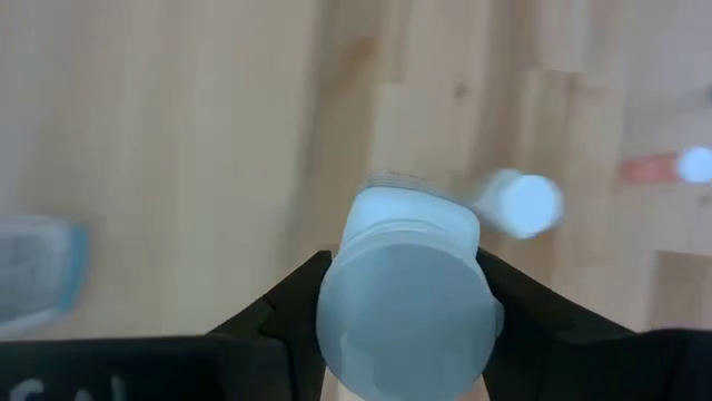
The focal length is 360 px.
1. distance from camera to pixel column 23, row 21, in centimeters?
18.2 cm
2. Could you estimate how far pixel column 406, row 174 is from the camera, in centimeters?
32.1 cm
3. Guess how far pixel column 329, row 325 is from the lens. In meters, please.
0.077 m
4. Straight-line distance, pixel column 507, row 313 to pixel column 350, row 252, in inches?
1.4 in
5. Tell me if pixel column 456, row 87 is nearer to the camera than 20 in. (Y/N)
Y
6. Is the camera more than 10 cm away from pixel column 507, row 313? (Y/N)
N
